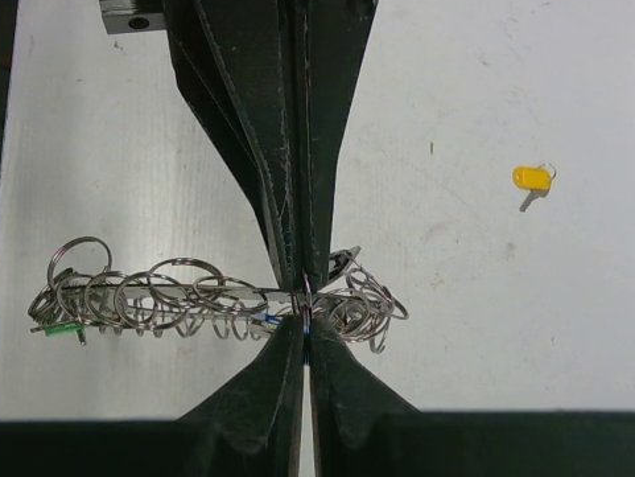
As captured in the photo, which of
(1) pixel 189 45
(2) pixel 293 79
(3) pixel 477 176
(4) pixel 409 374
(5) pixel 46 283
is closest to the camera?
(2) pixel 293 79

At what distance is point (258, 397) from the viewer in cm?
8.7

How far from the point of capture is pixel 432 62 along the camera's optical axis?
51.1cm

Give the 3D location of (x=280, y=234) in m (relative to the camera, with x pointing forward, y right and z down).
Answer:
(0.136, -0.010, -0.001)

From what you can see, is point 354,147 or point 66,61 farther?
point 354,147

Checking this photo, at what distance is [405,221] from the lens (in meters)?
0.467

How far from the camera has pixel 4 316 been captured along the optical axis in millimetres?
328

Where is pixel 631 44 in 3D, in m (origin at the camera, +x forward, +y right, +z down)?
(0.652, 0.390, -0.241)

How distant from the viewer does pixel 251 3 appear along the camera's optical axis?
0.107 metres

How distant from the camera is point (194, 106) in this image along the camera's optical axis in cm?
16.1

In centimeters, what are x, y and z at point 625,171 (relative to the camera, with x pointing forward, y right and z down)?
(60.7, 35.9, -7.8)

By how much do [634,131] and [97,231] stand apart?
1.998 ft

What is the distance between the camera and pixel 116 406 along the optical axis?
1.124 feet

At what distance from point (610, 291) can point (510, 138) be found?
0.670 ft

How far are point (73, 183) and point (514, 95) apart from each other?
1.429 ft

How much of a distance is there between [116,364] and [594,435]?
0.358 m

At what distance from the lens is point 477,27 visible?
1.786 ft

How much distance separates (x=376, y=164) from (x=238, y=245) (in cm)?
14.9

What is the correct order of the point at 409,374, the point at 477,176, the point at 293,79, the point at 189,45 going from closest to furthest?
the point at 293,79 → the point at 189,45 → the point at 409,374 → the point at 477,176

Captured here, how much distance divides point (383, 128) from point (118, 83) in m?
0.224

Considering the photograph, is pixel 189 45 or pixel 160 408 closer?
pixel 189 45

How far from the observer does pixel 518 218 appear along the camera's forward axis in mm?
525
